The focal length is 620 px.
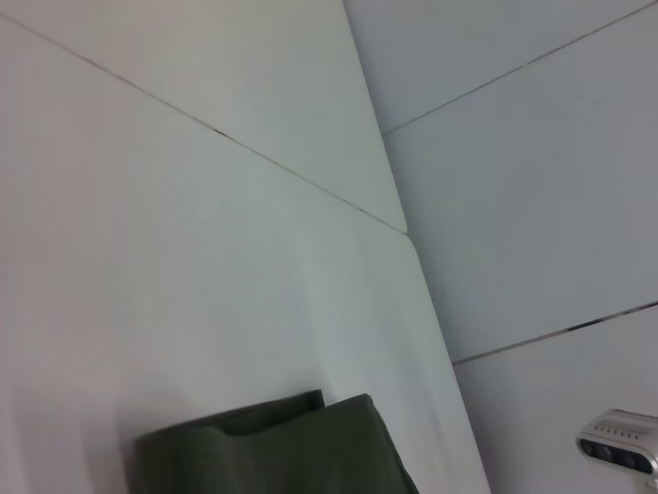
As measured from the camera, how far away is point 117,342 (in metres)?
0.349

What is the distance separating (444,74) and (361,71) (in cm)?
13.7

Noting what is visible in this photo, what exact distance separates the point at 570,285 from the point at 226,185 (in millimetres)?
542

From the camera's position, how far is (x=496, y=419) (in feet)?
2.866

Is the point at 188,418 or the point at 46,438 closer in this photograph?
the point at 46,438

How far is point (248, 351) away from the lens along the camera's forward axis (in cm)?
45.5

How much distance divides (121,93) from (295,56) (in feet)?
1.248

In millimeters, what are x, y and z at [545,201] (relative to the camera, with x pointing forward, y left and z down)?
(881, -312, -70)

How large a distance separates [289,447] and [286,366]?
85 millimetres

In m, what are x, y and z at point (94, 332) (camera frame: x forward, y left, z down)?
(0.336, 0.122, 0.044)

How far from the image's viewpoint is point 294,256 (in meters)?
0.570

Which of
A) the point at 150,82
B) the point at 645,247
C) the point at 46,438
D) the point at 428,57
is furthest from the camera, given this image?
the point at 428,57

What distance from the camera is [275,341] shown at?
0.492 metres

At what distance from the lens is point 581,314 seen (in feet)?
2.755

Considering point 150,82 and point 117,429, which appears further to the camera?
point 150,82

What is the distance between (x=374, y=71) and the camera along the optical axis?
103.5cm

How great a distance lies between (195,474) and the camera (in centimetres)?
32.4

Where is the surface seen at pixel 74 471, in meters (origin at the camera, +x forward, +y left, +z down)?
(0.295, 0.115, 0.103)

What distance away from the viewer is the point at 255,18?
0.700 metres

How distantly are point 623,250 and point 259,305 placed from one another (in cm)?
55.7

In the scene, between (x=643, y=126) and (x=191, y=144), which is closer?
(x=191, y=144)

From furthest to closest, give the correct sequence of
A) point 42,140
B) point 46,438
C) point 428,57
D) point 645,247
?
point 428,57, point 645,247, point 42,140, point 46,438

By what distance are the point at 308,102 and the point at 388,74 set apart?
0.313 m
